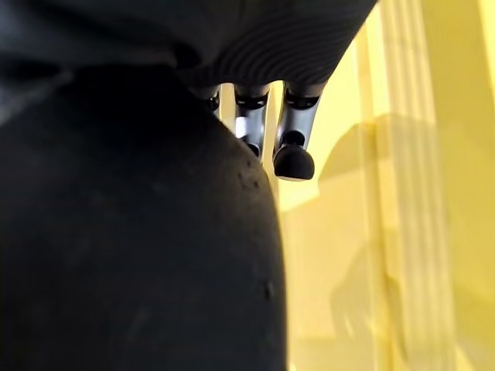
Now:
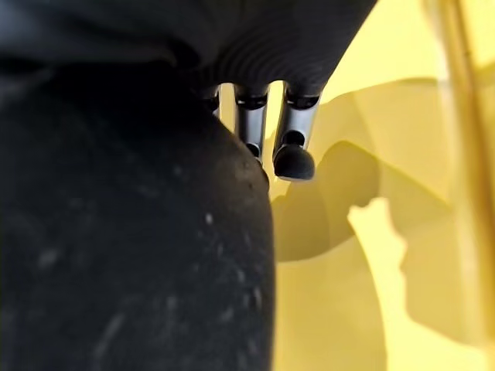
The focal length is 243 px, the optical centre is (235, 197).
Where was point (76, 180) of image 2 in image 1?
on the gripper
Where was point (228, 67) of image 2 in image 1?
on the gripper
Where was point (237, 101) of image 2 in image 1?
on the gripper
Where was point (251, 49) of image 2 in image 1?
on the gripper
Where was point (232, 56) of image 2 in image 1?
on the gripper
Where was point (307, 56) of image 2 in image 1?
on the gripper
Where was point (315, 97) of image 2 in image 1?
on the gripper
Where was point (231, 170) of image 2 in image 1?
on the gripper
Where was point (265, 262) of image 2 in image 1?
on the gripper
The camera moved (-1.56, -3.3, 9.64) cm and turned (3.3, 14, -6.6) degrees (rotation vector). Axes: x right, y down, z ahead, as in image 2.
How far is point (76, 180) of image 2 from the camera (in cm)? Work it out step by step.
Match in image 1: it moves with the camera, so can't triangulate
Depth by eye ≈ 3.8 cm
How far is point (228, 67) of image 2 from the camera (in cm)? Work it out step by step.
Match in image 1: it moves with the camera, so can't triangulate
Depth by eye ≈ 7.3 cm
